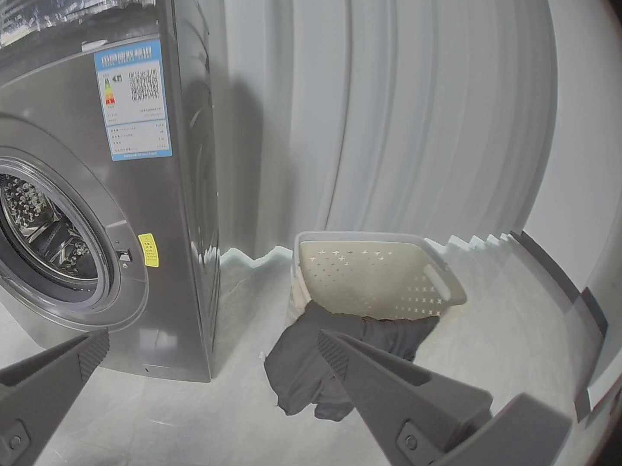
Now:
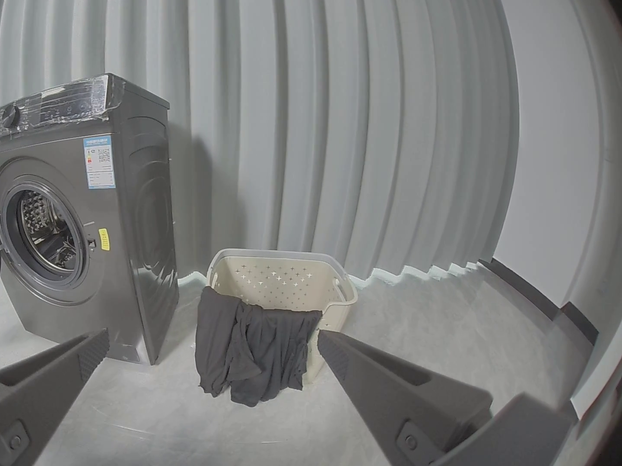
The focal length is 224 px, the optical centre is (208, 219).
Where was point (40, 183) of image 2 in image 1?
[17, 159]
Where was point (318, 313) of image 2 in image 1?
[435, 320]
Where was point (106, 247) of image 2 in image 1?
[152, 263]
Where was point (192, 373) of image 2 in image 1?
[260, 385]
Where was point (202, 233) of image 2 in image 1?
[246, 202]
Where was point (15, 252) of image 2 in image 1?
[4, 266]
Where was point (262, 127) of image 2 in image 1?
[326, 67]
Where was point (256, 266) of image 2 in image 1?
[336, 251]
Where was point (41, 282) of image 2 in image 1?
[52, 304]
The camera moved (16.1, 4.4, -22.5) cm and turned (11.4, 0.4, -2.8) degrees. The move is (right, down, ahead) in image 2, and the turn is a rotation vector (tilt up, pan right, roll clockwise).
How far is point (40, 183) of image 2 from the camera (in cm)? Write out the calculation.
In image 1: (17, 159)
Lens distortion: too large to triangulate
Depth by eye ≈ 48.5 cm
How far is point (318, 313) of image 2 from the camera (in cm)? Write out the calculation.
In image 1: (435, 320)
Lens distortion: too large to triangulate
Depth by eye ≈ 46.4 cm
